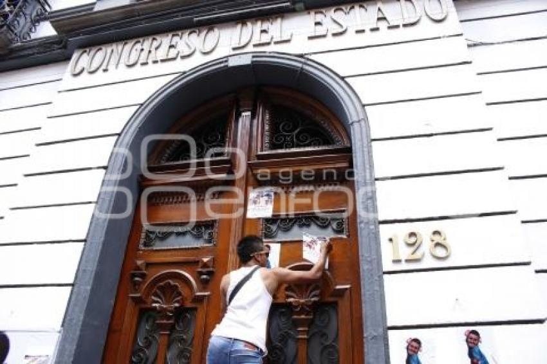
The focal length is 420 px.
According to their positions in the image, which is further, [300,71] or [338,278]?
[300,71]

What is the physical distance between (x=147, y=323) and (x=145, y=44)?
12.1ft

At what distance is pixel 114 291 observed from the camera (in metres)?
4.45

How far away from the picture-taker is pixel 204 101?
5543 millimetres

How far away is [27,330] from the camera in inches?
159

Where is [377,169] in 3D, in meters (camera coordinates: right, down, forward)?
(0.99, -0.12, 3.97)

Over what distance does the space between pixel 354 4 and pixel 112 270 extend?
168 inches

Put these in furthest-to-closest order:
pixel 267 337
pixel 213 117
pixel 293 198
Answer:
pixel 213 117
pixel 293 198
pixel 267 337

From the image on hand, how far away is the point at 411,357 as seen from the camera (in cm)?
313

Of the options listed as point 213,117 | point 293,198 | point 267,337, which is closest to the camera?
point 267,337

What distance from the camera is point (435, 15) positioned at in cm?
484

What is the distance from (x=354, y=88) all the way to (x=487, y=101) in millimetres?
1407

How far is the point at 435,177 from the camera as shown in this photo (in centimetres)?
381

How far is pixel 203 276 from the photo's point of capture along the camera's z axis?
4289 mm

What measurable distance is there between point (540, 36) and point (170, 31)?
4613 millimetres

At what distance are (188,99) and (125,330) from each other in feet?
9.33

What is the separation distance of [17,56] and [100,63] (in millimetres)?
1847

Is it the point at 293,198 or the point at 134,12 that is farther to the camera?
the point at 134,12

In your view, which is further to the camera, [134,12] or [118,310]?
[134,12]

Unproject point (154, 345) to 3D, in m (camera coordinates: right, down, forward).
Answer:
(-1.20, 1.64, 4.20)

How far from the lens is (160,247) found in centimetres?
468

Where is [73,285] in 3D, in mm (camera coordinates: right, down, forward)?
(-1999, 1030, 4172)

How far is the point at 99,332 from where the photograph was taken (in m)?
4.18
